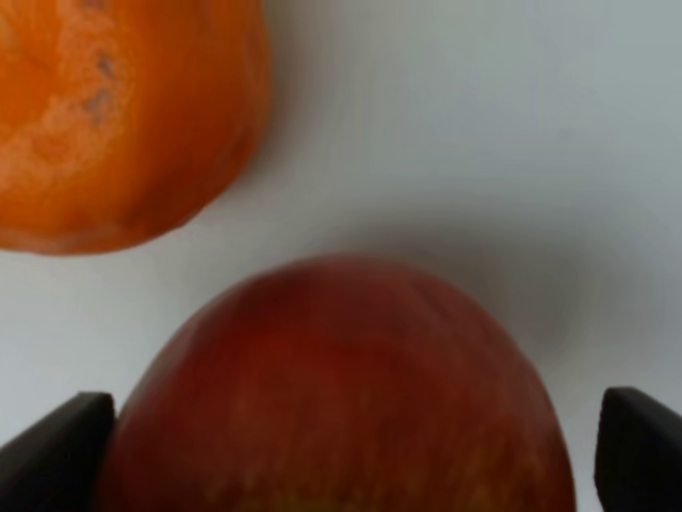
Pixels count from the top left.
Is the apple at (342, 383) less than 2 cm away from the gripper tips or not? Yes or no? no
